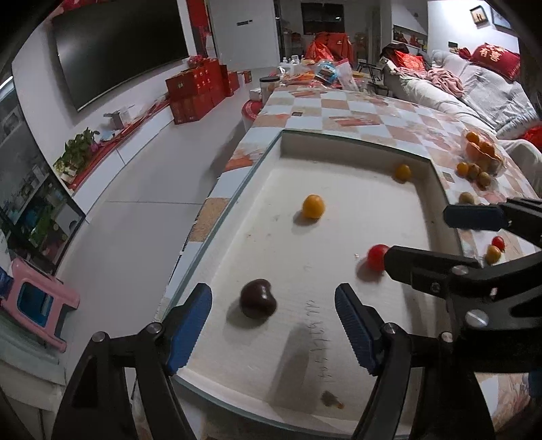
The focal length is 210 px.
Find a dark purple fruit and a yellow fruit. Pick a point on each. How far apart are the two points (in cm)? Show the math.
Dark purple fruit: at (256, 301), depth ≈ 13.1 cm
Yellow fruit: at (313, 205), depth ≈ 18.7 cm
Difference across the image ≈ 8.4 cm
Depth difference = 18.7 - 13.1 = 5.6 cm
Distance = sqrt(difference across the image^2 + depth difference^2) = sqrt(8.4^2 + 5.6^2) = 10.1 cm
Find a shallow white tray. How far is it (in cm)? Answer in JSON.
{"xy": [270, 372], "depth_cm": 11.9}
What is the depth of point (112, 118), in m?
1.250
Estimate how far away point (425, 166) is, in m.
0.213
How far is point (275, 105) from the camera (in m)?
0.422
